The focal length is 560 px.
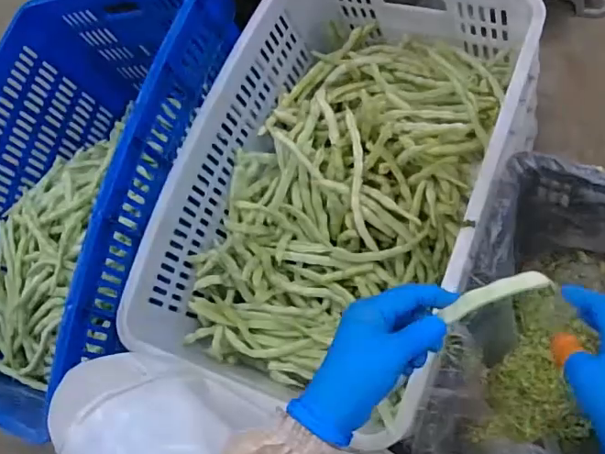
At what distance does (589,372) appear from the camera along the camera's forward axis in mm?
363

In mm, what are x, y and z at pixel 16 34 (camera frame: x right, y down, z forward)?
(-532, -357, 883)

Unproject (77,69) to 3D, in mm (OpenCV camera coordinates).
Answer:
(-456, -317, 1027)

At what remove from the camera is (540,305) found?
723 millimetres

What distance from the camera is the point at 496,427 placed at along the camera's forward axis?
681mm

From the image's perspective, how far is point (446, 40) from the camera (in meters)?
0.757

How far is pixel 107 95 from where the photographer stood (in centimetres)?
109.8

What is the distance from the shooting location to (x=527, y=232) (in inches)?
28.61

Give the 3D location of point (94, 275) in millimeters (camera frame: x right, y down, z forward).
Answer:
(-245, 47, 624)

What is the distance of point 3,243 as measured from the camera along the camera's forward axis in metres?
0.867

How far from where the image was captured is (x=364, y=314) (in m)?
0.400

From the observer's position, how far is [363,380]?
375 mm
